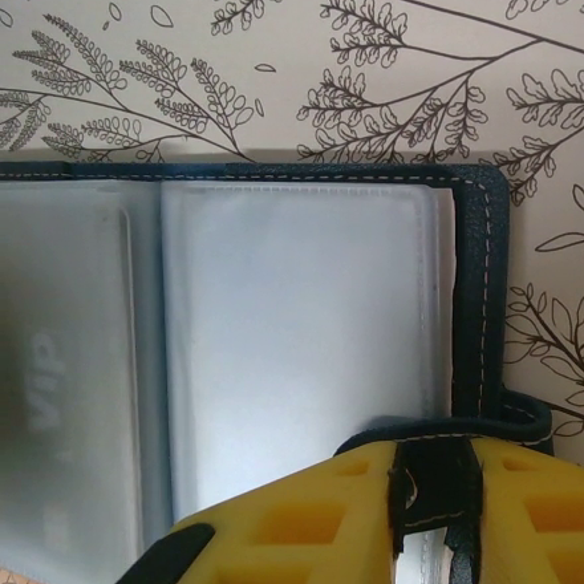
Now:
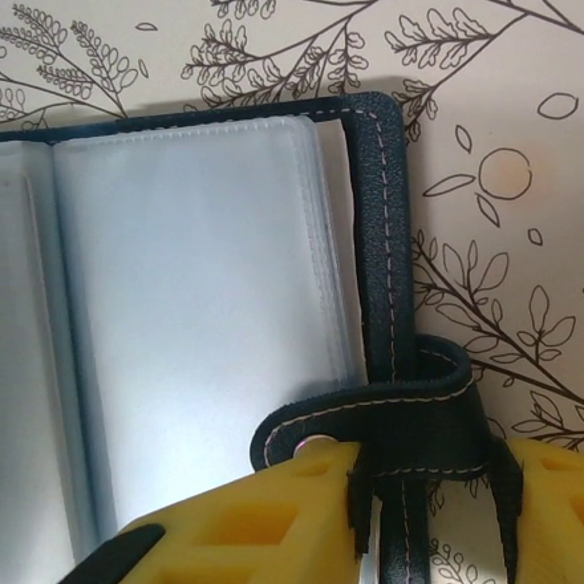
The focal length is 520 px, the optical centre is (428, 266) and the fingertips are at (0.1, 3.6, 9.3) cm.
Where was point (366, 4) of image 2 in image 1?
[490, 60]
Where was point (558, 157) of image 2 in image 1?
out of view
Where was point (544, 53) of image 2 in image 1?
out of view
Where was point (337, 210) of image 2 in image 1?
[442, 272]
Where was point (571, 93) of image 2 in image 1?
out of view
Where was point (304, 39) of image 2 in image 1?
[424, 90]
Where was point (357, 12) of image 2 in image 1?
[480, 68]
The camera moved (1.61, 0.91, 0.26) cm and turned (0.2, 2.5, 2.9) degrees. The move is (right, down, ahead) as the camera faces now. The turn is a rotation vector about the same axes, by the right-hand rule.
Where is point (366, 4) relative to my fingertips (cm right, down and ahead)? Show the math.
In image 1: (490, 60)
Lens distortion: small
Corrected for the turn = (490, 60) rotated by (-0.2, -2.5, -2.9) degrees = (457, 61)
Parallax in x = 457 - 366 = 91 px
Pixels from centre = 457 - 428 = 29 px
Depth = (focal length * move right - pixels from centre * move ahead) / parallax = (520 * 1.61 - 29 * 0.26) / 91 = (837.2 - 7.54) / 91 = 829.66 / 91 = 9.1 cm
Right of the camera = (x - centre x) * depth / focal length = (366 - 428) * 9.1 / 520 = -1.1 cm
Down from the camera = (y - centre y) * depth / focal length = (4 - 266) * 9.1 / 520 = -4.6 cm
From the fingertips = (right, down, depth) - fingertips = (-1.1, -4.6, 9.1) - (0.1, 3.6, 9.3) = (-1.2, -8.2, -0.2) cm
If I closed now, would that point be between the fingertips? no
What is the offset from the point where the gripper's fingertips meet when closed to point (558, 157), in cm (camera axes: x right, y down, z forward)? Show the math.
In image 1: out of view, so can't triangulate
Depth by eye: about 8.6 cm
Right of the camera = (x - centre x) * depth / focal length = (558 - 428) * 8.6 / 520 = 2.1 cm
Down from the camera = (y - centre y) * depth / focal length = (157 - 266) * 8.6 / 520 = -1.8 cm
From the fingertips = (right, down, depth) - fingertips = (2.1, -1.8, 8.6) - (0.1, 3.6, 9.3) = (2.0, -5.4, -0.7) cm
If I closed now, would that point be between the fingertips? no
